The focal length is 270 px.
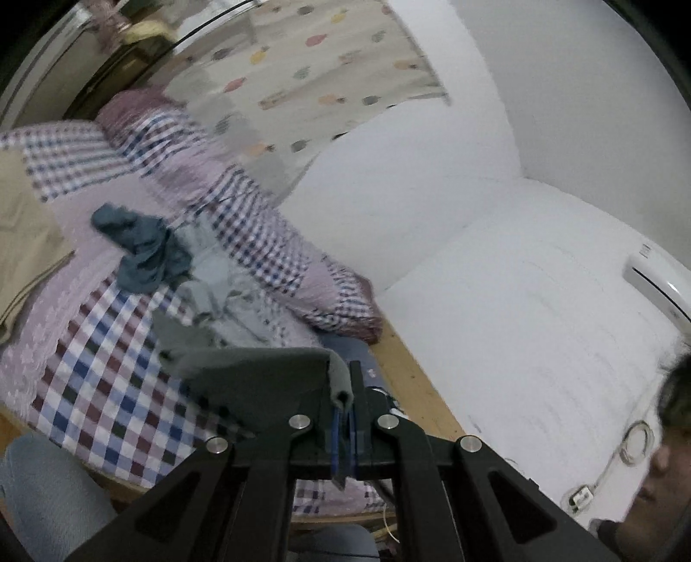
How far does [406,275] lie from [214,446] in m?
2.091

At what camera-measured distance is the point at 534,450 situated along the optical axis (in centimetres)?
85.3

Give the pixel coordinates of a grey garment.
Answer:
(259, 381)

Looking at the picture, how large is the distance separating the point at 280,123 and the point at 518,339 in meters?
1.809

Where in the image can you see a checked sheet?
(99, 359)

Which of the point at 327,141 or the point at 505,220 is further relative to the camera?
the point at 505,220

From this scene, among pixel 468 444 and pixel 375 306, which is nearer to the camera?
pixel 468 444

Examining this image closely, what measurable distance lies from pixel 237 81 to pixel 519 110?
212.1cm

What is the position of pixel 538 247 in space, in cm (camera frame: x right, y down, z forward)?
(143.1, -37.6, 149.1)

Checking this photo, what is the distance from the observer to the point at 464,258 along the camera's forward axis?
183.1 cm

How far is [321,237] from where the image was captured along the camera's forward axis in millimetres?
1706

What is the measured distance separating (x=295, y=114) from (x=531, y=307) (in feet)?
5.864

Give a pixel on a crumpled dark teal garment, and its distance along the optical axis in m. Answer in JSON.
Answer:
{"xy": [143, 251], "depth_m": 0.515}

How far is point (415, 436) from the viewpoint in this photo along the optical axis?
69mm

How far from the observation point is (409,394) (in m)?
1.394

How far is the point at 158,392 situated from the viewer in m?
0.368

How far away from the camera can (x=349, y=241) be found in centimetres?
178.1

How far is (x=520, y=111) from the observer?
139.9 centimetres

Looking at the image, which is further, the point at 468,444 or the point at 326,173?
the point at 326,173

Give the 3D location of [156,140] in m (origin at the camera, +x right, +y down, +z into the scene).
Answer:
(-0.685, -0.600, 0.694)

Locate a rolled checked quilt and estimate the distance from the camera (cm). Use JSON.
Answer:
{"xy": [268, 242], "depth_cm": 117.2}

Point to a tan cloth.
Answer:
(22, 242)
